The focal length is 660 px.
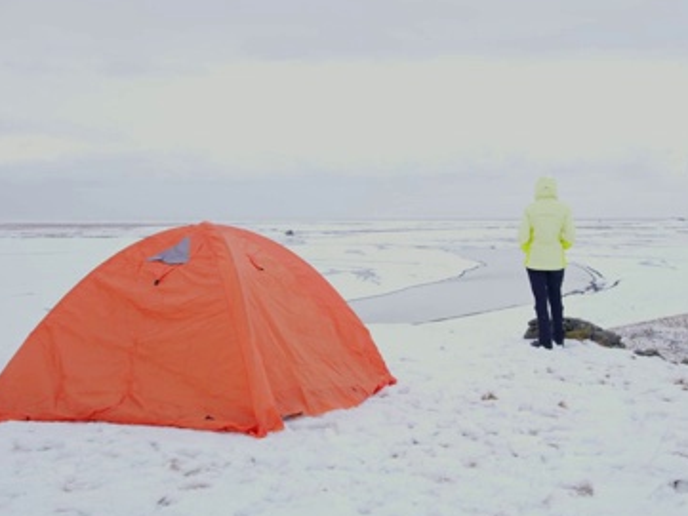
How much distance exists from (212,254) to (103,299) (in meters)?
1.25

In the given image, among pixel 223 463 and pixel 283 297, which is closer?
pixel 223 463

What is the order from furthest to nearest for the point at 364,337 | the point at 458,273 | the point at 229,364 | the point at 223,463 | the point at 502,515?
the point at 458,273
the point at 364,337
the point at 229,364
the point at 223,463
the point at 502,515

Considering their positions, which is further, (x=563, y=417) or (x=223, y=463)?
(x=563, y=417)

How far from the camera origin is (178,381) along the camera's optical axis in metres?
6.75

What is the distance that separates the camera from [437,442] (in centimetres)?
610

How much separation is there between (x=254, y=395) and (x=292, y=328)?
1.25 m

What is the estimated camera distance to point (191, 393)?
6650 millimetres

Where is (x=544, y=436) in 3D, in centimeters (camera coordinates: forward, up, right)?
(615, -170, 190)

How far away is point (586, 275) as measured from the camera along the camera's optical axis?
25226mm

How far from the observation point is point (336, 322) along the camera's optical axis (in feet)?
26.5

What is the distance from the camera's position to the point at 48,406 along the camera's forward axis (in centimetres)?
690

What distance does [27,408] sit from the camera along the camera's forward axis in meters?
6.95

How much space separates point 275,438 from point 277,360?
0.99m

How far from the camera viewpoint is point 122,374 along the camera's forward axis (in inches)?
274

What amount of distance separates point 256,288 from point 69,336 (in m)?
1.99

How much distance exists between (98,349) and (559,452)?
186 inches

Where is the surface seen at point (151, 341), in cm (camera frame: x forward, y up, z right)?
(699, -85, -195)

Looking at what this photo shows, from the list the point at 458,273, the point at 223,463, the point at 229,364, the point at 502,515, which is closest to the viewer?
the point at 502,515

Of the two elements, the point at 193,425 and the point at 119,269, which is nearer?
the point at 193,425

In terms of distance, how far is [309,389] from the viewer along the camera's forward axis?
705 centimetres

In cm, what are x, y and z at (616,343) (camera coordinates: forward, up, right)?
(1057, -142, 450)

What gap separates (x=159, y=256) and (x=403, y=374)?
3.44 metres
